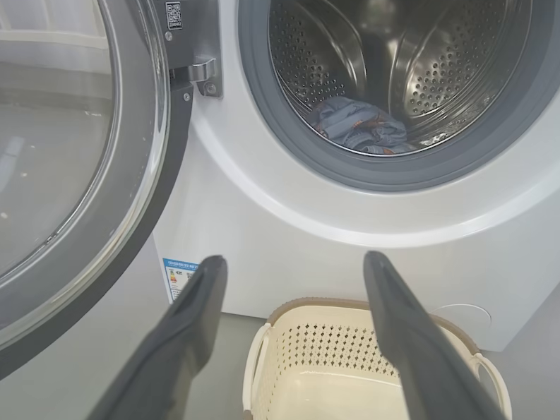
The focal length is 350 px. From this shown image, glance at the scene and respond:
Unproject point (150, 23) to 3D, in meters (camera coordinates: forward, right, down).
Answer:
(0.244, -0.090, -0.131)

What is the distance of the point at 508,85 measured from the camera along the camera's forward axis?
0.35m

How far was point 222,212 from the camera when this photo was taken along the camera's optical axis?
45.3 cm

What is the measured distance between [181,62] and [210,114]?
0.273ft

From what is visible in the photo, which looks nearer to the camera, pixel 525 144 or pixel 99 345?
pixel 525 144

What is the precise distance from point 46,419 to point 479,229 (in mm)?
610

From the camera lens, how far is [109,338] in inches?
22.40

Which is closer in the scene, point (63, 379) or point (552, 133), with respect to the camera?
point (552, 133)

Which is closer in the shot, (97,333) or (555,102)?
(555,102)

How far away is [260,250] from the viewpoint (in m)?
0.48

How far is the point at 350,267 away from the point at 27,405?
18.77 inches

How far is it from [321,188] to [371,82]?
1.108 feet

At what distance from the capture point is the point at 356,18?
59.8 cm

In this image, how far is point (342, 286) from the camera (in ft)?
1.64

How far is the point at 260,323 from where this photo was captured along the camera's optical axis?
59.6 centimetres

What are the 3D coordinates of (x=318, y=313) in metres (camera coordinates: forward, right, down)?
(0.477, 0.056, 0.143)

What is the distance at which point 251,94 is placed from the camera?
1.212ft

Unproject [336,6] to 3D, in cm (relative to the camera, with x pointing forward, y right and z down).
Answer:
(57.7, 9.9, -35.2)

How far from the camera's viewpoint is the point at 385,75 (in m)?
0.64

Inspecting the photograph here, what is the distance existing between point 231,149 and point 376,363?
14.83 inches

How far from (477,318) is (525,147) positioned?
0.898 feet
